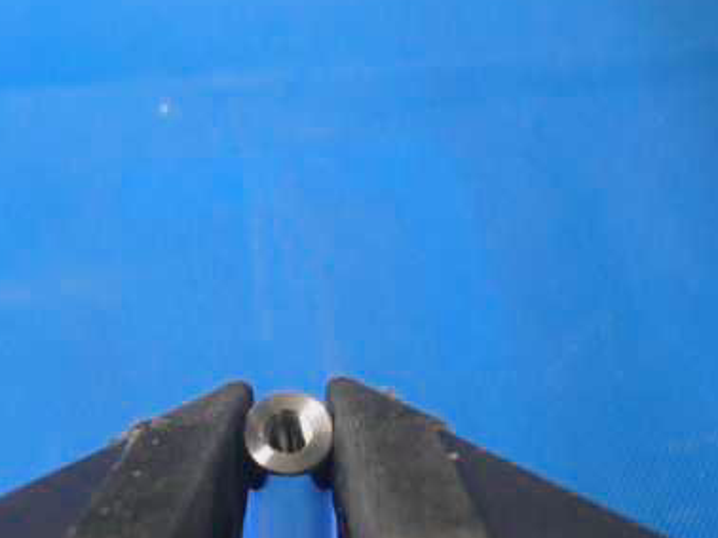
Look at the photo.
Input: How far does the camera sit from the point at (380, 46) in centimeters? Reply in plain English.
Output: Depth: 34.4 cm.
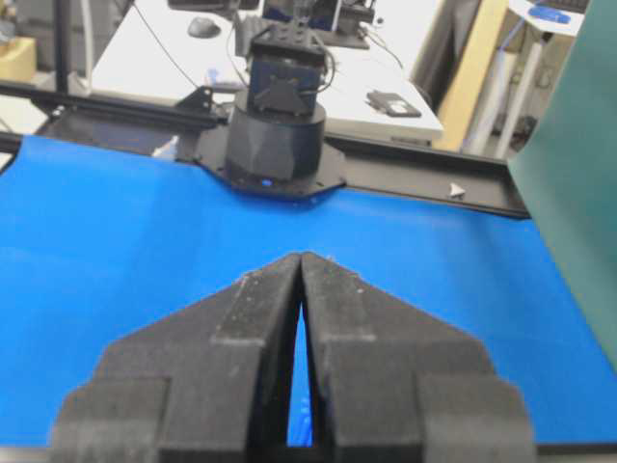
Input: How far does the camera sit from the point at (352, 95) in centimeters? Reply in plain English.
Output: Depth: 119.9 cm.
